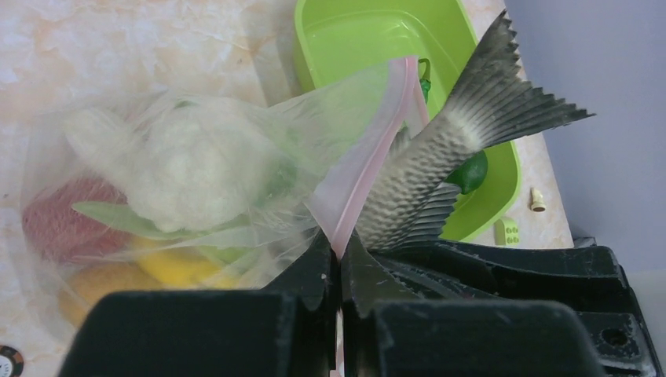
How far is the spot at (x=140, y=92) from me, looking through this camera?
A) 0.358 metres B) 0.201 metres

A

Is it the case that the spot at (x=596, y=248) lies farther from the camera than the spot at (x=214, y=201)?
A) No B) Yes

A

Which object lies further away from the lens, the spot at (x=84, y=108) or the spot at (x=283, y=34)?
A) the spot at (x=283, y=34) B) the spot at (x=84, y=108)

A

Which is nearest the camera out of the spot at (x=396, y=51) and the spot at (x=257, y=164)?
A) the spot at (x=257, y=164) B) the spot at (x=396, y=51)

A

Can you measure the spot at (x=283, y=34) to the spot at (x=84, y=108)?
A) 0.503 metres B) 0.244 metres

B

